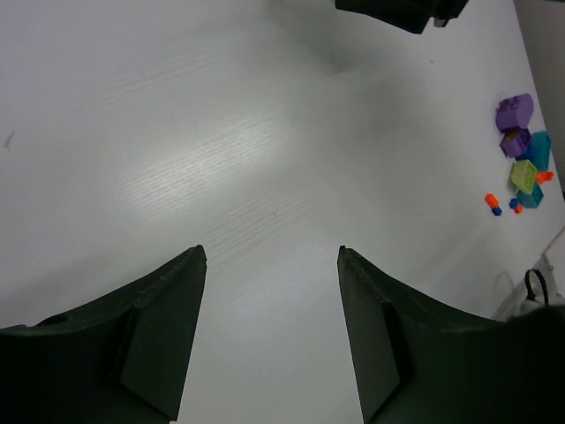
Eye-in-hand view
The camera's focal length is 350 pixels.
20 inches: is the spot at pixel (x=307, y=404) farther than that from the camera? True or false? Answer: false
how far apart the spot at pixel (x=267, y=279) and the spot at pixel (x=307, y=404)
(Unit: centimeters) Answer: 14.3 centimeters
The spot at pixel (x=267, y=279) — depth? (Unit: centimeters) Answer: 34.0 centimeters
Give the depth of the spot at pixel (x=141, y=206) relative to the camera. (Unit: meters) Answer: 0.284 meters
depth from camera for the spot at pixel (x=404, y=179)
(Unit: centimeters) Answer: 44.0 centimeters
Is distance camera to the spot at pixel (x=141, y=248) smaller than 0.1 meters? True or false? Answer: false
